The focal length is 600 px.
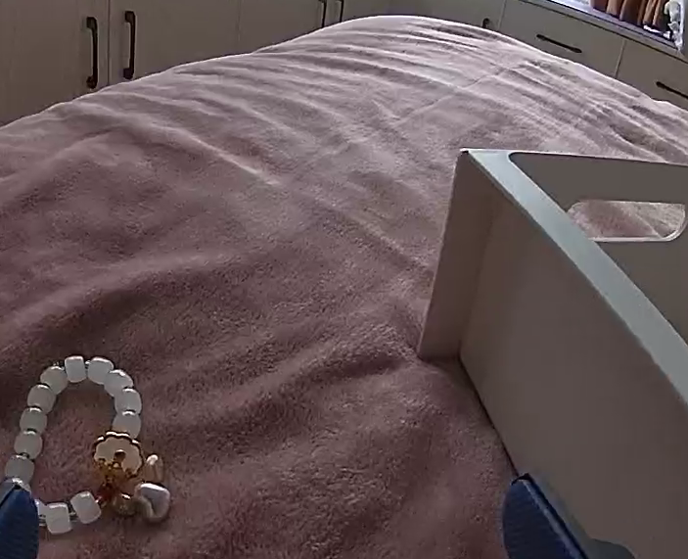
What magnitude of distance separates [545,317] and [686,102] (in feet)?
5.074

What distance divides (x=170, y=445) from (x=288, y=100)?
32.8 cm

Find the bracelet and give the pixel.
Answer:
(40, 406)

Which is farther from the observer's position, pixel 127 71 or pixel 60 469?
pixel 127 71

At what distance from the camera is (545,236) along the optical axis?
170mm

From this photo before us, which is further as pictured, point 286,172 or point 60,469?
point 286,172

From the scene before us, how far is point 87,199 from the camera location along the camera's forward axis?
30.9 centimetres

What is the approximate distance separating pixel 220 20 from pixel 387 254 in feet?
3.399

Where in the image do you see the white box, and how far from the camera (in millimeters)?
(666, 348), 129 millimeters

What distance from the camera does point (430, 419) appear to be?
0.229m

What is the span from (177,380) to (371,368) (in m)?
0.079

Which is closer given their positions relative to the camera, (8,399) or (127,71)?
(8,399)

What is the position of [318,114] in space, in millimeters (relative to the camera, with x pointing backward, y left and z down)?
(-447, 18, -126)

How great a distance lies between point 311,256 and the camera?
295 millimetres

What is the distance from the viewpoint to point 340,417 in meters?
0.223

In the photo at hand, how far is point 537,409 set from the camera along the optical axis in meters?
0.198

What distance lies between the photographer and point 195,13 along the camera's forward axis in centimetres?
108.9

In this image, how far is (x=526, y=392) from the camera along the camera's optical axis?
20.6cm

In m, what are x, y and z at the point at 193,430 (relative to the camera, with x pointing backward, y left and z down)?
(-0.207, 0.054, 0.054)
